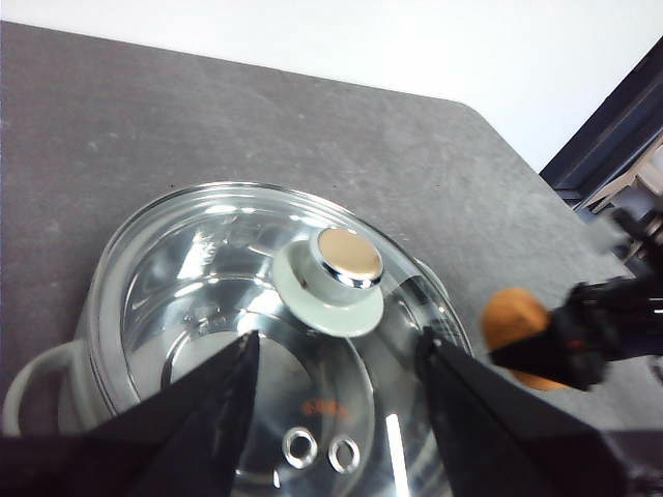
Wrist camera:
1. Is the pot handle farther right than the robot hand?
no
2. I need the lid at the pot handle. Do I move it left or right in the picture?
left
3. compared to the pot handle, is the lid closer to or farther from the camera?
farther
